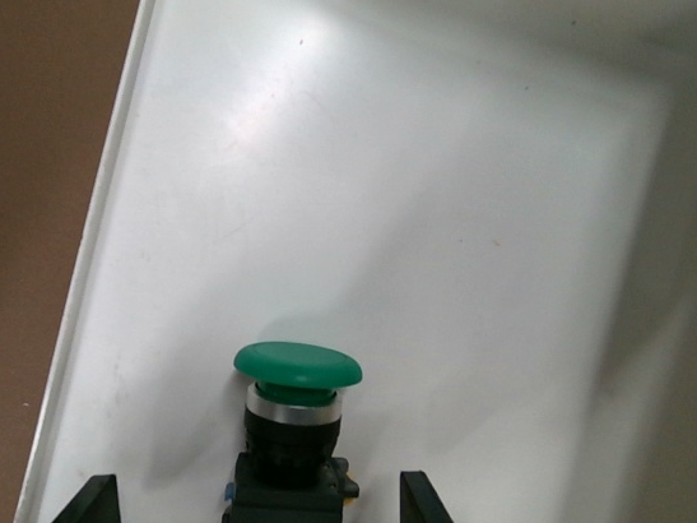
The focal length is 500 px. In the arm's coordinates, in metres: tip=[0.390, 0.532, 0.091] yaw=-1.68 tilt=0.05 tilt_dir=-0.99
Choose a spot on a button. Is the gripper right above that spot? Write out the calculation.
Button: pixel (296, 368)
Where the gripper would land: (259, 485)
Gap right in the picture ≈ 0.012 m
Gap up in the picture ≈ 0.043 m
Picture right, in the arm's axes = (cos(yaw), sin(yaw)) = (cos(-1.68), sin(-1.68)) = (-0.109, -0.994)
Picture up, in the arm's axes = (-sin(yaw), cos(yaw)) = (0.994, -0.109)
Move = gap right · picture right + gap up · picture up = 0.012 · (-0.109, -0.994) + 0.043 · (0.994, -0.109) = (0.041, -0.017) m
Target = tip + move = (0.390, 0.532) + (0.041, -0.017) = (0.431, 0.515) m
Length of the move = √(0.041² + (-0.017)²) = 0.044 m
Lined up (within 0.02 m)? 0.044 ≥ 0.02, so no
